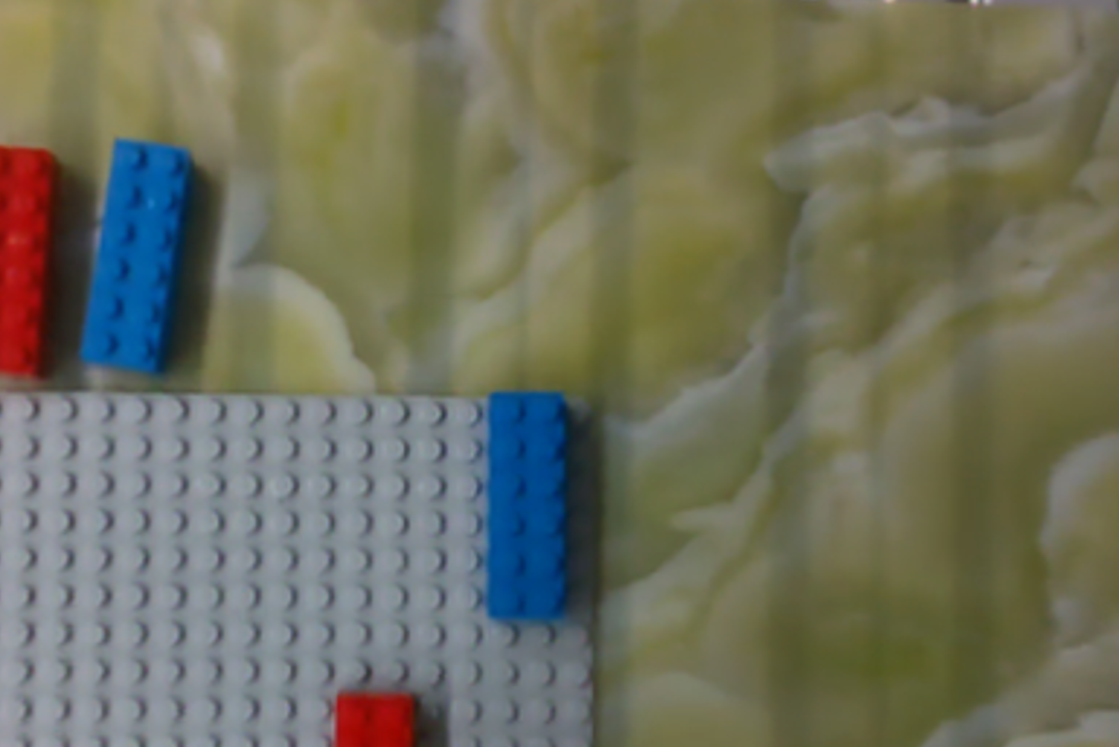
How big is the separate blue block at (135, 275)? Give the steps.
Real size ≈ 4.7 cm
Endpoints: (121, 366), (157, 145)
Size in pixels = √((157 - 121)² + (366 - 145)²) = 224 px
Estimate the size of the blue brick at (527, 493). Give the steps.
Real size ≈ 4.7 cm
Endpoints: (527, 393), (527, 617)
Size in pixels = 617 - 393 = 224 px
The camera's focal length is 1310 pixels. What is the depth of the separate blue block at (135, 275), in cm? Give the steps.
Depth = focal length · real size / size in pixels = 1310 · 4.7 / 224 = 27.5 cm
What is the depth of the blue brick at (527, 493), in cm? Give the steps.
Depth = focal length · real size / size in pixels = 1310 · 4.7 / 224 = 27.5 cm
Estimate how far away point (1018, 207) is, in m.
0.293
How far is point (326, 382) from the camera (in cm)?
28.6
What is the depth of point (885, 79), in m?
0.294
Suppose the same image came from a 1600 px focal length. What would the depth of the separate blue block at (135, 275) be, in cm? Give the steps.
Depth = focal length · real size / size in pixels = 1600 · 4.7 / 224 = 33.6 cm
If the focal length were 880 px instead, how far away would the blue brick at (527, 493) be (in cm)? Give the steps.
Depth = focal length · real size / size in pixels = 880 · 4.7 / 224 = 18.5 cm
